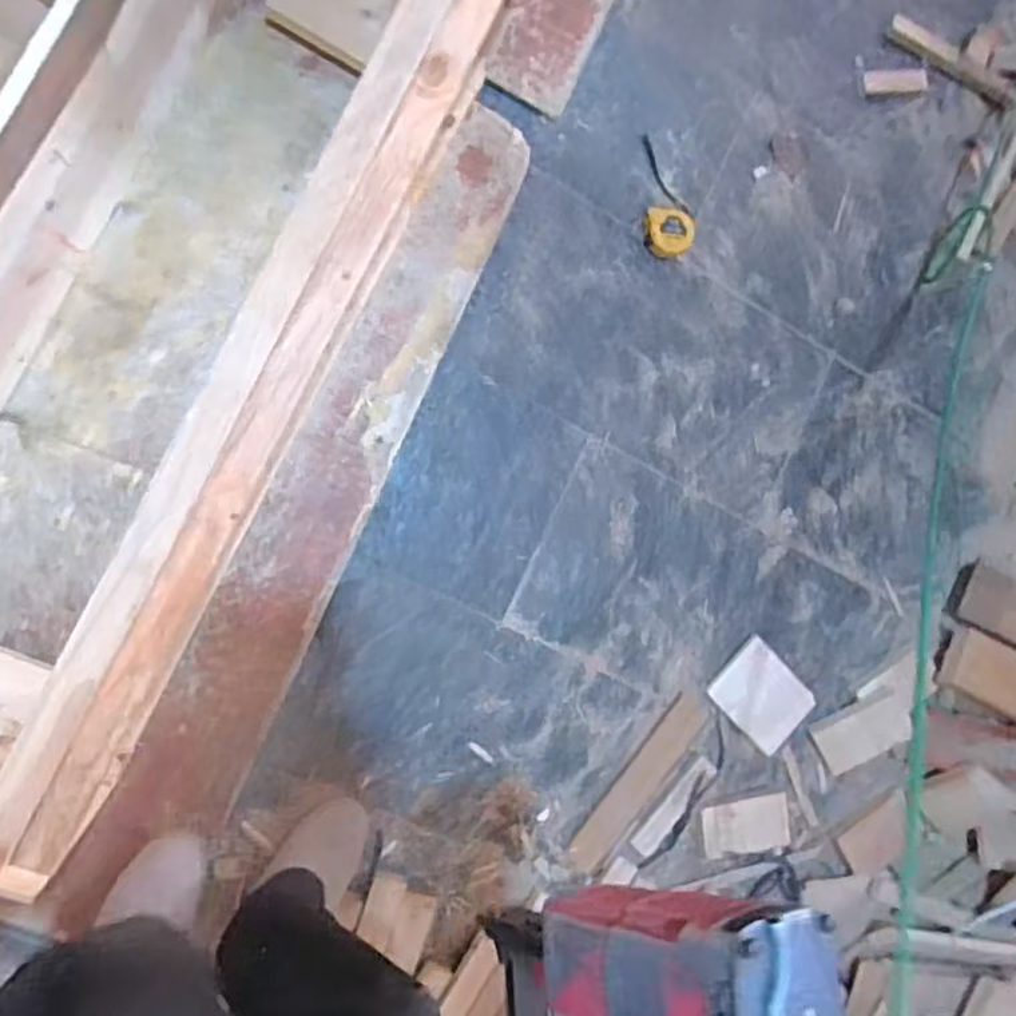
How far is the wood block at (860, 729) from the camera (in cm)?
123.1
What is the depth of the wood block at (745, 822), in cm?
117.3
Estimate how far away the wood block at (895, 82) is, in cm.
121.9
